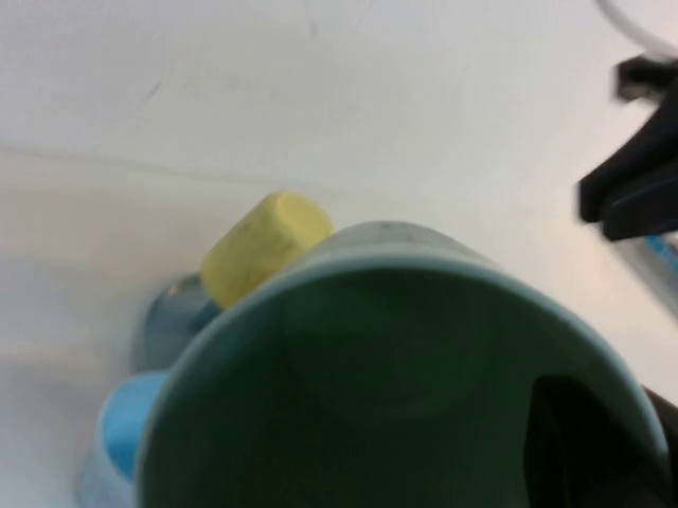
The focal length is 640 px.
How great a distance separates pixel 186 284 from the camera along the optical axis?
0.553 meters

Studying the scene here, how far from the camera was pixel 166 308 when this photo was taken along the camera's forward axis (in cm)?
52.2

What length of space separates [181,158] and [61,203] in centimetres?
14.1

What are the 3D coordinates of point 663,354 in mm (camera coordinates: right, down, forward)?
(528, 147, 1037)

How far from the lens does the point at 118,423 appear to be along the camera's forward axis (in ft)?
1.204

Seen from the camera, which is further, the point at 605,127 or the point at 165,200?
the point at 605,127

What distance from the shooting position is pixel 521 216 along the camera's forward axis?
1.095m

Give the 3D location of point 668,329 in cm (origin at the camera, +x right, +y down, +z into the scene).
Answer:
(58.2, 11.7, 112.5)

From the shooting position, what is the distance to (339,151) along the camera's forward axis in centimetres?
75.1

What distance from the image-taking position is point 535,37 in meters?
0.723

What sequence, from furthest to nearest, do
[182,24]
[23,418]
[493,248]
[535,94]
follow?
[493,248]
[535,94]
[182,24]
[23,418]

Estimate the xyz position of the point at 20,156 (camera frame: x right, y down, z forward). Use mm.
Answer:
(-273, -93, 561)

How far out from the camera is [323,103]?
26.41 inches

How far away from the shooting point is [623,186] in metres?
0.248

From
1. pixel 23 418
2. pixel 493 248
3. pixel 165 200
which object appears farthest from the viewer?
pixel 493 248

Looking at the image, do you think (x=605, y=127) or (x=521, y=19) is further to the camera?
(x=605, y=127)

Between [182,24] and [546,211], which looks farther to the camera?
[546,211]

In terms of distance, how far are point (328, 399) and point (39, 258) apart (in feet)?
1.283

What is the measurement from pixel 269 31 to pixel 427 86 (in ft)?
0.713

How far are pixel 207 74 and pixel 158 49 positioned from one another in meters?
0.054

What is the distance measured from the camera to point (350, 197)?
0.825 m

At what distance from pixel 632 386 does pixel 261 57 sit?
545 mm

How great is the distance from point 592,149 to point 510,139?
21.5 cm
